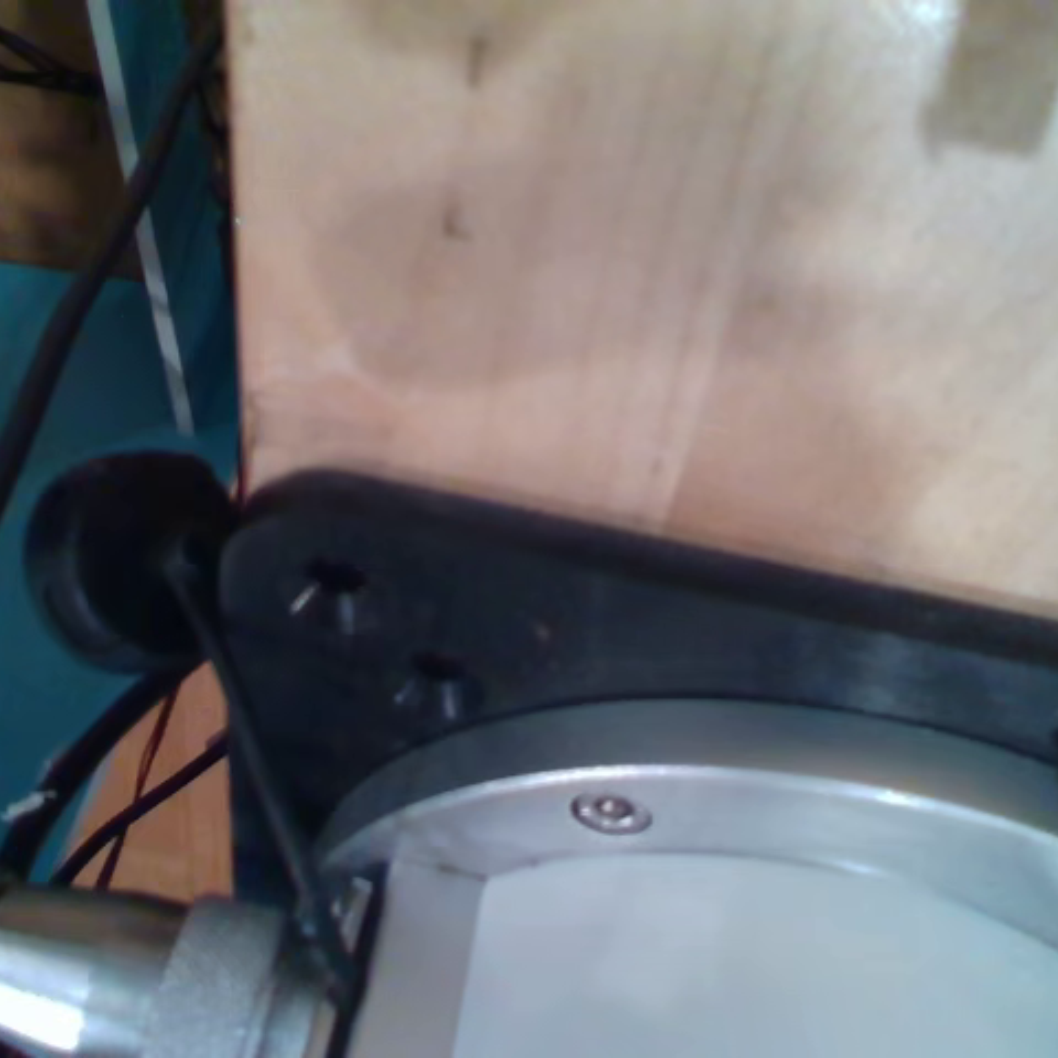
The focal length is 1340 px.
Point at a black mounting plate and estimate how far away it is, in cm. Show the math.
Location: (400, 616)
Endpoints: (239, 661), (915, 592)
Size in pixels = √((915 - 239)² + (661 - 592)²) = 680 px
Actual size ≈ 7.5 cm
Depth = focal length × actual size / size in pixels = 1340 × 7.5 / 680 = 14.8 cm
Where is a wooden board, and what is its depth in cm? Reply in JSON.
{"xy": [772, 276], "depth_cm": 11.1}
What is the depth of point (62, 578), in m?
0.145
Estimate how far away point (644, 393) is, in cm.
12.3
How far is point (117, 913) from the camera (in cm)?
16.5
